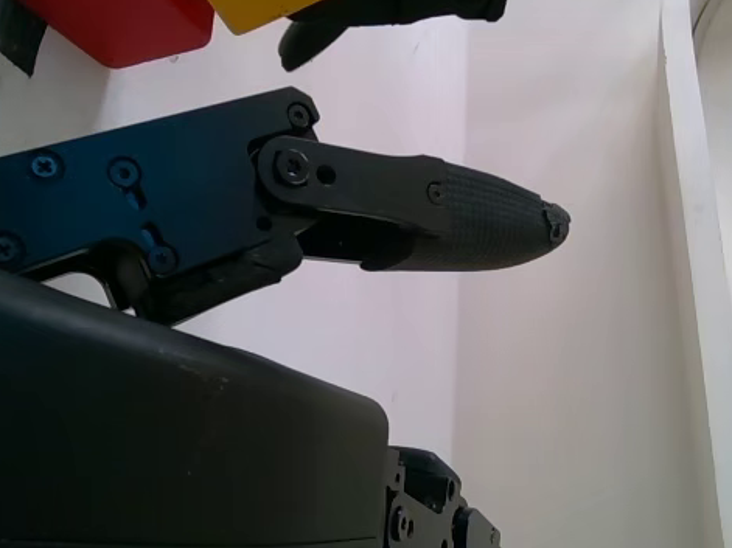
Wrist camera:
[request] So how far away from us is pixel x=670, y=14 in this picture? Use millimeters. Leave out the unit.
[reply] 617
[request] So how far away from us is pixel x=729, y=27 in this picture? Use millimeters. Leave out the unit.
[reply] 730
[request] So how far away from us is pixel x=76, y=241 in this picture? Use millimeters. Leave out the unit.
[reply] 76
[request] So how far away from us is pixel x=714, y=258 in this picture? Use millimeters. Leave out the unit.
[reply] 515
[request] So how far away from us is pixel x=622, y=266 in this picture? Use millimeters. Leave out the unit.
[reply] 648
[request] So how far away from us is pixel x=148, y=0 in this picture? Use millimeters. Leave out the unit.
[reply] 182
